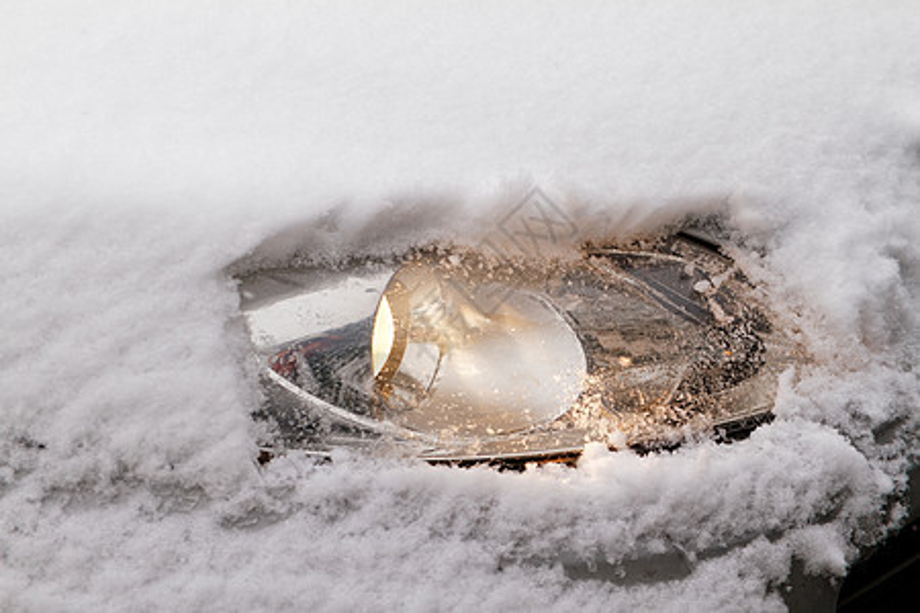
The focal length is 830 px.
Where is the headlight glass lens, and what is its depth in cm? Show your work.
Pixel: (516, 350)
Opposite edges: (258, 358), (794, 346)
Size in the image = √((794 − 258)² + (358 − 346)²) = 536 px
Physical size ≈ 42.0 cm
Depth = focal length × physical size / size in the image = 830 × 42.0 / 536 = 65.0 cm
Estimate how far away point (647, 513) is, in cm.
56.0
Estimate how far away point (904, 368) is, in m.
0.633
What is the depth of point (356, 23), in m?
0.858
